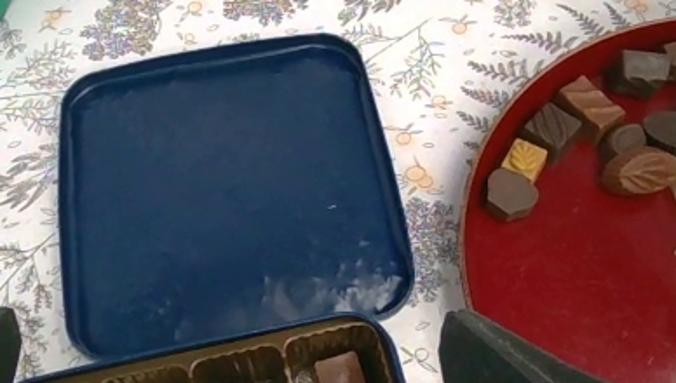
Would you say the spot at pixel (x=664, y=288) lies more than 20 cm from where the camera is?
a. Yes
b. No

a.

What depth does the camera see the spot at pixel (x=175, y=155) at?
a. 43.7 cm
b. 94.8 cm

a.

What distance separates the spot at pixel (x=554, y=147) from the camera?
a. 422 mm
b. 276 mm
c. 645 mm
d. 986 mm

a.

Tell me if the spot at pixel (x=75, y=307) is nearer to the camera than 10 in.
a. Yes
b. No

b.

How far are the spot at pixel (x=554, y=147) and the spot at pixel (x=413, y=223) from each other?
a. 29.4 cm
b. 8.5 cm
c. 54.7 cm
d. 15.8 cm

b.

